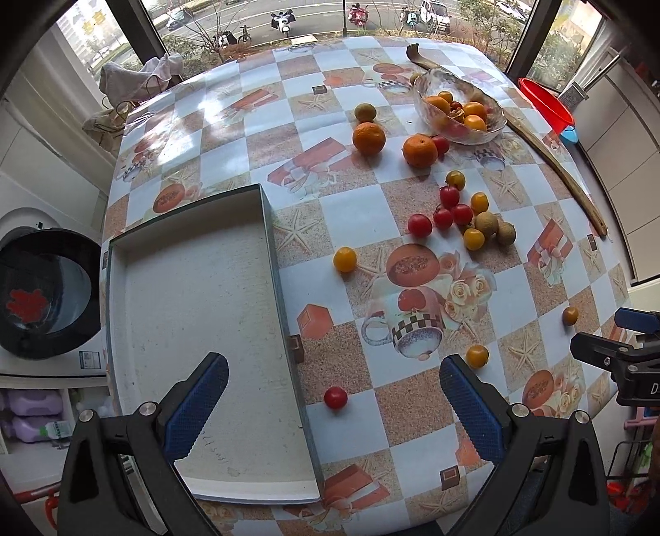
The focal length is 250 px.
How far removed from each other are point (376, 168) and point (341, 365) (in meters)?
0.206

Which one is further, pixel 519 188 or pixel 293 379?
pixel 519 188

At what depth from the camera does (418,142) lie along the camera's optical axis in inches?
9.00

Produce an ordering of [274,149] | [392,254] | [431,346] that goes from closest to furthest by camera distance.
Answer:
[431,346] → [392,254] → [274,149]

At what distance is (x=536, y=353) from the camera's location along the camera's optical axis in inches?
7.98

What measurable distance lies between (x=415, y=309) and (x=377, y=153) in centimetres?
17.9

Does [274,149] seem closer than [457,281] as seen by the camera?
No

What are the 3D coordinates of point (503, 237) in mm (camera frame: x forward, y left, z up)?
(217, -176, 46)

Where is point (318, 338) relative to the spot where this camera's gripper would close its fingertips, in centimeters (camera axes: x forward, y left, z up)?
(9.0, 1.2, -1.5)

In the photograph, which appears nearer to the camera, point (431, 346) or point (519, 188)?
point (431, 346)

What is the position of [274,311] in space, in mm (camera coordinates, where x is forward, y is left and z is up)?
(225, 53, -26)

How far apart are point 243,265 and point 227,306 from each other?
4.3 centimetres

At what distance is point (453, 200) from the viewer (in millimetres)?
229

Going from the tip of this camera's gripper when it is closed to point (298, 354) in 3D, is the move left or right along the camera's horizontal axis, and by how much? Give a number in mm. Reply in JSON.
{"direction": "left", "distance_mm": 30}

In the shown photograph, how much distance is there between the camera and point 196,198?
260 mm

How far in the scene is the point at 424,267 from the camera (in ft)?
0.755

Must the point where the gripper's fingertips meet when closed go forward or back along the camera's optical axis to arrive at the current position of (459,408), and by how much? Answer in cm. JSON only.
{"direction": "back", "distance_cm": 4.5}

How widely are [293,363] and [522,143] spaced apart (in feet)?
1.414

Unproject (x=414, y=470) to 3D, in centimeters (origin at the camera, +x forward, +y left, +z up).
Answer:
(18.4, -7.8, -18.0)

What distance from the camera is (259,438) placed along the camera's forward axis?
0.647 ft

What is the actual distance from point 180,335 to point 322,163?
9.37 inches

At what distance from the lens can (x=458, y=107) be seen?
245mm

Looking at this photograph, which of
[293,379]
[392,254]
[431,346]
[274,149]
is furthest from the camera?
[274,149]

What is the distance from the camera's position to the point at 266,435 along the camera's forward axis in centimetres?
19.8

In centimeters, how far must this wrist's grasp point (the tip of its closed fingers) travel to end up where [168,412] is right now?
8.7

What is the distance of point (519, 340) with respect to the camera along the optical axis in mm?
208

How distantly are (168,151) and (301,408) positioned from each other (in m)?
0.384
